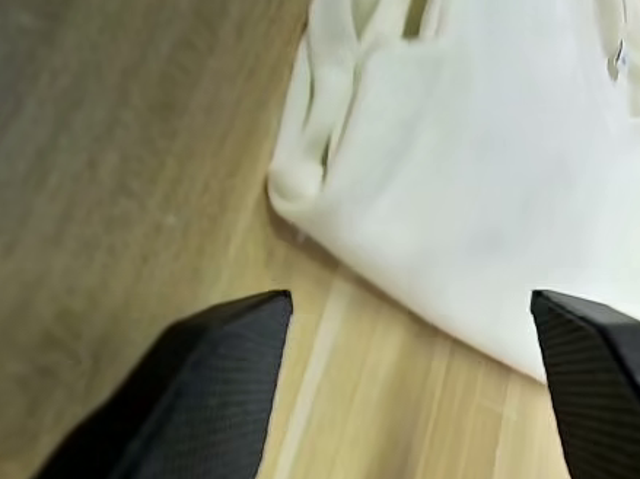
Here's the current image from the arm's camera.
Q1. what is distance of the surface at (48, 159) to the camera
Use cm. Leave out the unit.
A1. 8.8

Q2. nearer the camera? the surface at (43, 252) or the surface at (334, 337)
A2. surface at (43, 252)

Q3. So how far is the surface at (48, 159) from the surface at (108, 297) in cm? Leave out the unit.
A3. 2.8

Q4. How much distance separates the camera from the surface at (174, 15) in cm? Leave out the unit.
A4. 10.2

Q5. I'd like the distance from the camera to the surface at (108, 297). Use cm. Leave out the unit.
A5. 9.3

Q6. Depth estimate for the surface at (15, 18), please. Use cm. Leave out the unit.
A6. 8.7

